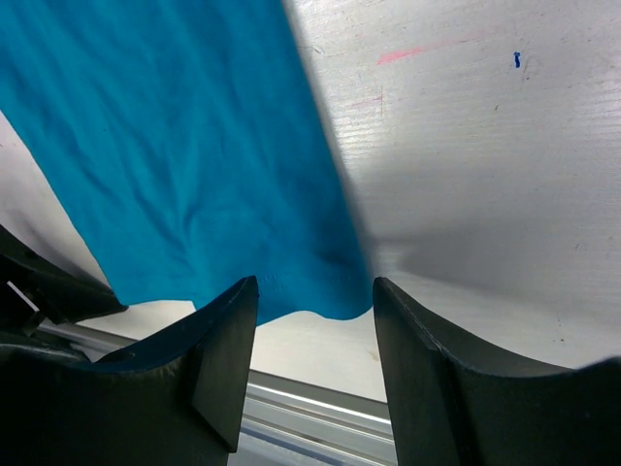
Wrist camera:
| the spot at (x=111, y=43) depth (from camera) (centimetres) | 16 |
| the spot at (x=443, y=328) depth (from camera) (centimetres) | 9 |
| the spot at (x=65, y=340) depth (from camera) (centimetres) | 41 |
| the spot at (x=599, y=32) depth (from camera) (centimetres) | 9 |
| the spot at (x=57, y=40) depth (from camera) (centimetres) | 18 |
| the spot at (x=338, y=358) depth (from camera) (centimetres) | 21 |
